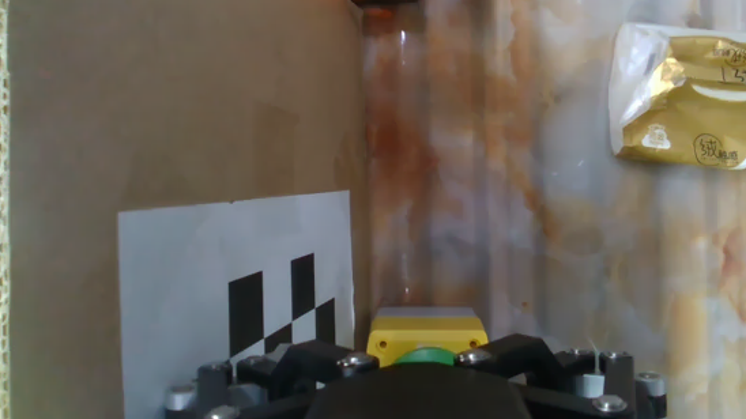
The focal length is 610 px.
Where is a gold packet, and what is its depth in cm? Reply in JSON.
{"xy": [730, 101], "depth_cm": 39.4}
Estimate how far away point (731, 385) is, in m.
0.425
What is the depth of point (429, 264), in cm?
42.3
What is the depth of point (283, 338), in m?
0.283
